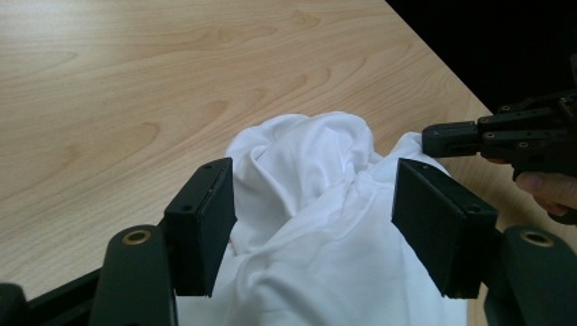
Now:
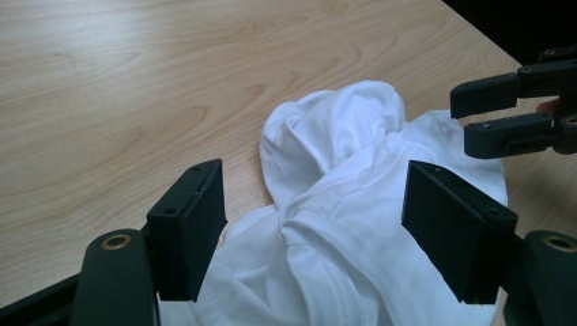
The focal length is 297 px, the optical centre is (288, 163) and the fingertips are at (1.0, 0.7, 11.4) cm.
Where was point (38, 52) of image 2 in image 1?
out of view
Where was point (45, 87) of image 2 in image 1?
out of view
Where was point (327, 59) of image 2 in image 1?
[295, 76]
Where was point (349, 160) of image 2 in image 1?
[318, 202]
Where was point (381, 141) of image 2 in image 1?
[351, 180]
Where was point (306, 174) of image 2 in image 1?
[271, 212]
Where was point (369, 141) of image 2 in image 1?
[339, 180]
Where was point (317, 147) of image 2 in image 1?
[283, 184]
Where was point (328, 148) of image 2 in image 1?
[295, 186]
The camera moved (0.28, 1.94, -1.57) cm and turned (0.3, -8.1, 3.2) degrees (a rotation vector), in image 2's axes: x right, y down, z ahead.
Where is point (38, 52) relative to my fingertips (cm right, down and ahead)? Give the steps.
In image 1: out of view, so can't triangulate
Depth by eye ≈ 18.6 cm
Right of the camera ≈ -15.8 cm
Down from the camera ≈ -7.1 cm
Offset = (right, down, depth) − fingertips = (-15.8, -7.1, 18.6) − (1.0, 0.7, 11.4) = (-16.8, -7.8, 7.2) cm
Between the fingers? no
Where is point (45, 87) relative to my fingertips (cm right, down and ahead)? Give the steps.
In image 1: out of view, so can't triangulate
Depth by eye ≈ 17.4 cm
Right of the camera ≈ -14.4 cm
Down from the camera ≈ -4.5 cm
Offset = (right, down, depth) − fingertips = (-14.4, -4.5, 17.4) − (1.0, 0.7, 11.4) = (-15.4, -5.2, 6.0) cm
Between the fingers? no
